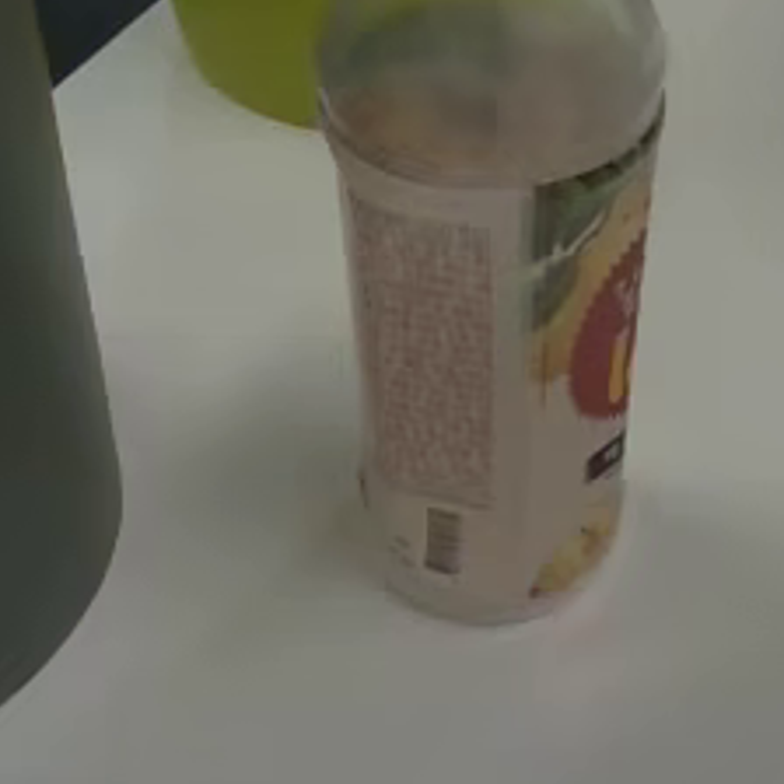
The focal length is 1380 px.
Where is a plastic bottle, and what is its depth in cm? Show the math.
Location: (491, 166)
Edge pixels: (334, 150), (656, 150)
Size in the image = 656 - 334 = 322 px
True size ≈ 6.1 cm
Distance = focal length · true size / size in the image = 1380 · 6.1 / 322 = 26.1 cm
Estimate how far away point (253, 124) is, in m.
0.503
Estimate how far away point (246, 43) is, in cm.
48.0
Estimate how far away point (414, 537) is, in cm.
33.8
